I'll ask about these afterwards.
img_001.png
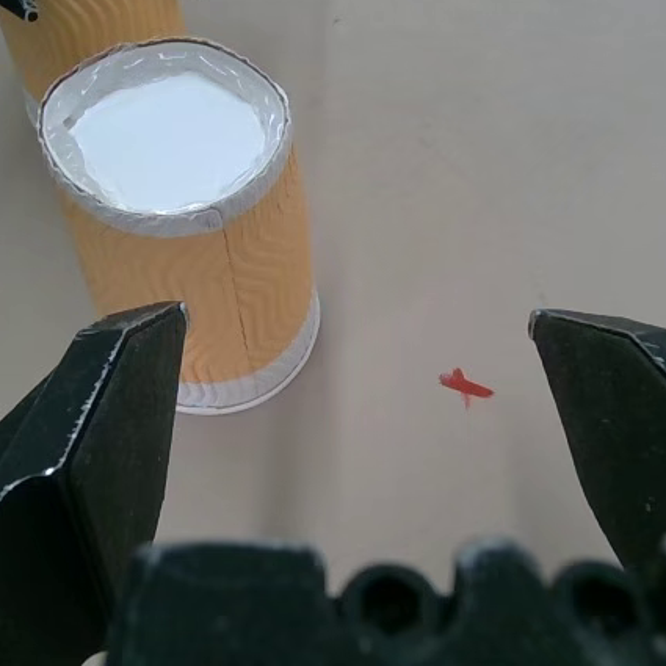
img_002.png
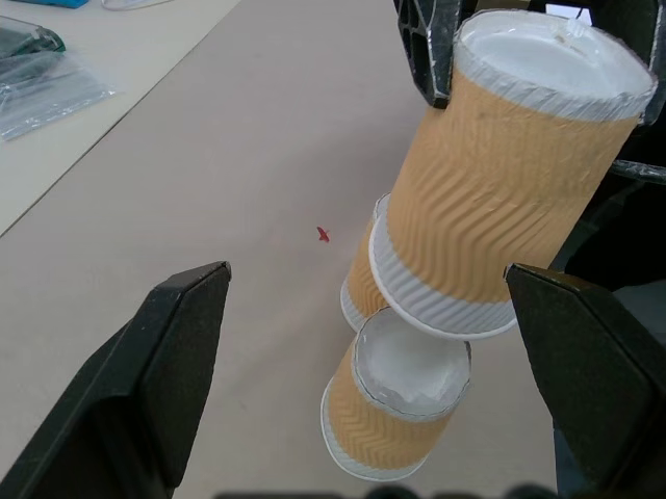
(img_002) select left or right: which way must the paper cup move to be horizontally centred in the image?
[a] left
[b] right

a

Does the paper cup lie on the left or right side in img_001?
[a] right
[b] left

b

